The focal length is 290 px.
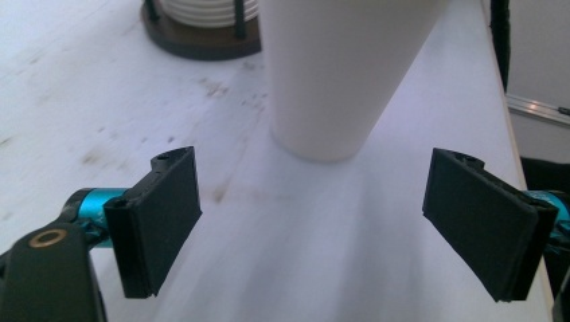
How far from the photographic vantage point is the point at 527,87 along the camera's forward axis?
1186 mm

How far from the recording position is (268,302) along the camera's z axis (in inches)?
4.38

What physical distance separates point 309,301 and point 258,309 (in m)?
0.020

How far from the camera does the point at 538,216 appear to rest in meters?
0.060

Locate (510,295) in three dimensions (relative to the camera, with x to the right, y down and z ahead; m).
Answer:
(0.052, 0.031, 0.067)

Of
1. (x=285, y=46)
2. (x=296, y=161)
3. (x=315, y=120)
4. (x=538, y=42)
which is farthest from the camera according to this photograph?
(x=538, y=42)

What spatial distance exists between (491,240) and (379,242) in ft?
0.194

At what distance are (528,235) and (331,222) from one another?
78mm

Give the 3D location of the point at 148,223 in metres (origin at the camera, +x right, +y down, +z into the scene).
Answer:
(-0.033, 0.015, 0.071)

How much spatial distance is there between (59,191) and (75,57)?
0.108 metres

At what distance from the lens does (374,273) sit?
0.120m

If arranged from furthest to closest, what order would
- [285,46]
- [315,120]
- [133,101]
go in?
[133,101] > [315,120] > [285,46]

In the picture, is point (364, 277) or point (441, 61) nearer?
point (364, 277)

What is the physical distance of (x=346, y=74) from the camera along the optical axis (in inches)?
4.11

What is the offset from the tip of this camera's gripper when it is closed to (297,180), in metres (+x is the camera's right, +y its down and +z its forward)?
(-0.003, 0.002, 0.031)

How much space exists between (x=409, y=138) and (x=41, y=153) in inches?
7.68

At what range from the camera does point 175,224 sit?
0.086m

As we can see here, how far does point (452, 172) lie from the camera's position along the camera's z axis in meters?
0.087

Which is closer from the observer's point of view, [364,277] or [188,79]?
[364,277]

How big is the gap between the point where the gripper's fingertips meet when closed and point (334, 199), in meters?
0.031

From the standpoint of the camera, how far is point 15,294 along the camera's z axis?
4.8cm

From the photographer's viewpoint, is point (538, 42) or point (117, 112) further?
point (538, 42)

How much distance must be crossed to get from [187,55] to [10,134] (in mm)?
106

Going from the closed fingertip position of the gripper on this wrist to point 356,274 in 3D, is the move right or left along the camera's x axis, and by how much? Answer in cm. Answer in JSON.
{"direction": "right", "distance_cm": 2.0}

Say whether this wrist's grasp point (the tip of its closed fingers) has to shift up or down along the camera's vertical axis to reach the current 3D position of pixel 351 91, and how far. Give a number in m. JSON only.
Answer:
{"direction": "up", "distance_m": 0.034}

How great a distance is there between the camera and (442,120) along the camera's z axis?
17.4cm

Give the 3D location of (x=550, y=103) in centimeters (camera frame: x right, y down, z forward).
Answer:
(102.7, -22.2, 112.1)
